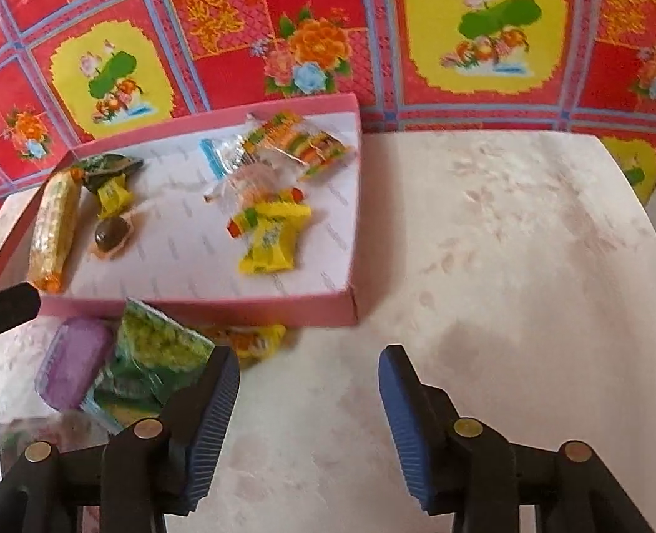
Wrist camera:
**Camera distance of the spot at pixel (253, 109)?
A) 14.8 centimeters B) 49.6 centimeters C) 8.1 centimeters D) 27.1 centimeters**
D

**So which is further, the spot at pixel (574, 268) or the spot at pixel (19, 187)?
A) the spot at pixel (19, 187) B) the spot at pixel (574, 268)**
A

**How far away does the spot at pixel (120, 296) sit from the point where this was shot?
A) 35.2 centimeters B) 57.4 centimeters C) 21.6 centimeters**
C

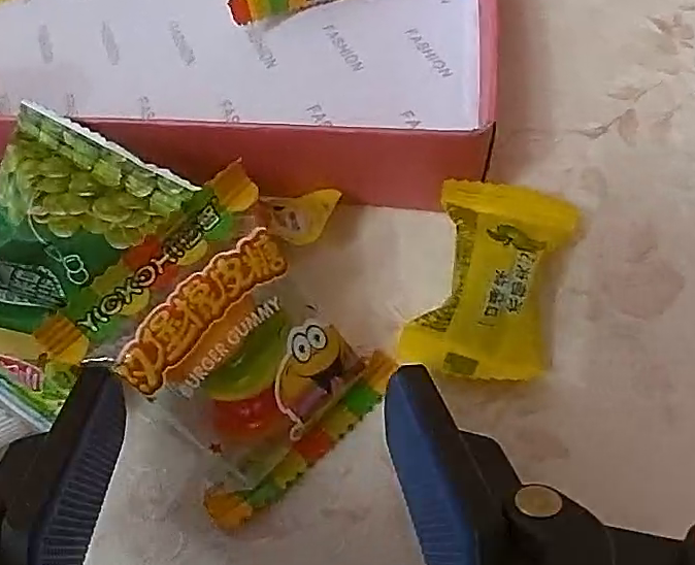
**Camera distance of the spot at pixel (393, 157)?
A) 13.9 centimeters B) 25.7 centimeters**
A

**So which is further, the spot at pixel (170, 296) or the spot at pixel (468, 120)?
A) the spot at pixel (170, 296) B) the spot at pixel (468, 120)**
B

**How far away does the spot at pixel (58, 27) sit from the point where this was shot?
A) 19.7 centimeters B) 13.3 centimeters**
A

